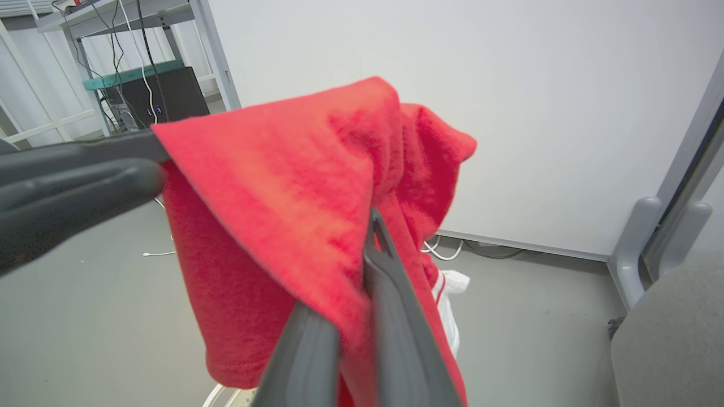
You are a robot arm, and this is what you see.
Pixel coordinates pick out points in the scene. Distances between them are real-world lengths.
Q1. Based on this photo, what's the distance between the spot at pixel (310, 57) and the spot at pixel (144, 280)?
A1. 827 mm.

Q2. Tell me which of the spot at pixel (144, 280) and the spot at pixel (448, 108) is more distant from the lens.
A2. The spot at pixel (144, 280).

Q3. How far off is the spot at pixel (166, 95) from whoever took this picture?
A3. 1700 mm.

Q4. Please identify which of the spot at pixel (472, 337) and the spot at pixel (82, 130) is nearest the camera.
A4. The spot at pixel (472, 337).

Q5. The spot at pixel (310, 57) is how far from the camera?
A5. 621 mm.

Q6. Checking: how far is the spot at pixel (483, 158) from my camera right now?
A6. 594 mm.

